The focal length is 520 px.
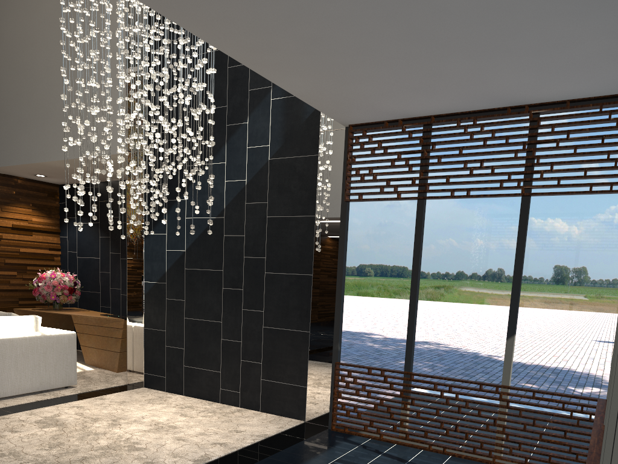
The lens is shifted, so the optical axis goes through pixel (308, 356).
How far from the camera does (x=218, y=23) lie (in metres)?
2.85

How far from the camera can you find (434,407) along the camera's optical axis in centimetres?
448

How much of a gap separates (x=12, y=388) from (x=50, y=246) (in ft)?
13.6

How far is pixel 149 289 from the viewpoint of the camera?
622cm

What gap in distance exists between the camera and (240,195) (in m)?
5.40

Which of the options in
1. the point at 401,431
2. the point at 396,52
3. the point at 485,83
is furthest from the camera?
the point at 401,431

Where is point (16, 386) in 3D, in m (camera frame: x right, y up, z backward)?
(-3.15, -0.32, -5.61)

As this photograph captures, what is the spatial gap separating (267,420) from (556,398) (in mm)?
2647

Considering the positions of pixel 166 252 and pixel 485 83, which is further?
pixel 166 252

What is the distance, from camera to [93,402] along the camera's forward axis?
18.4 ft

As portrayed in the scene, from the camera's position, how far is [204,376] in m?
5.92

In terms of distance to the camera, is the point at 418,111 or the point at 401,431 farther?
the point at 401,431

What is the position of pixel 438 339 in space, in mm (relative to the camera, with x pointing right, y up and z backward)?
(1119, 155, -4497)

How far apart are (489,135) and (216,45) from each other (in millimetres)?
2220

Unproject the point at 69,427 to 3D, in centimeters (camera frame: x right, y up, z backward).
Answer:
(-217, -64, -471)

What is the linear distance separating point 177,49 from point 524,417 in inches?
202

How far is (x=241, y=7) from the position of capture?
8.75 feet

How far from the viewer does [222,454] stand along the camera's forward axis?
4207 mm

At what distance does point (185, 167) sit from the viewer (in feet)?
18.8

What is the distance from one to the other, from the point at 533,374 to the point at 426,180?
1.82 m

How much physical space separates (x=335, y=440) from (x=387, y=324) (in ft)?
3.79

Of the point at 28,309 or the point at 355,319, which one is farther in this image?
the point at 28,309

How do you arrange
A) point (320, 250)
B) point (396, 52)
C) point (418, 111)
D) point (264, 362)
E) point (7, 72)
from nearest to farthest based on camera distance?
1. point (396, 52)
2. point (418, 111)
3. point (320, 250)
4. point (264, 362)
5. point (7, 72)
